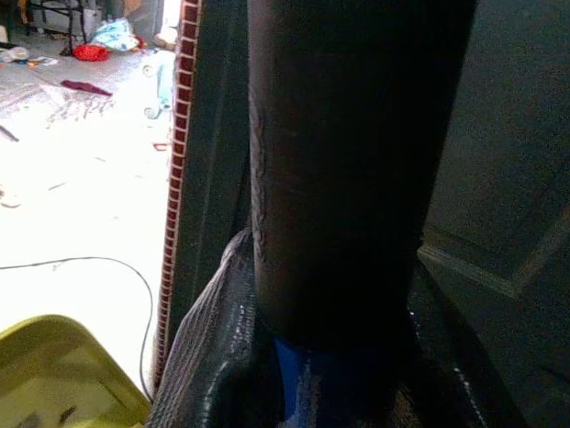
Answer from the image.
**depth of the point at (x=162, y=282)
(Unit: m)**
The camera is 0.635 m from the point at (x=162, y=282).

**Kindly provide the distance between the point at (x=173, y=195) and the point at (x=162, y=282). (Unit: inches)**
The distance is about 7.5 in.

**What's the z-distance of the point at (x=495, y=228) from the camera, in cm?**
Maybe 40.9 cm.

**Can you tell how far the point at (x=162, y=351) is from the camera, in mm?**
That's 741 mm.

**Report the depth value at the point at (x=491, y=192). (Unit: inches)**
Approximately 15.5 in.

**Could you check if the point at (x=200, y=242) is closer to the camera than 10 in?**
no

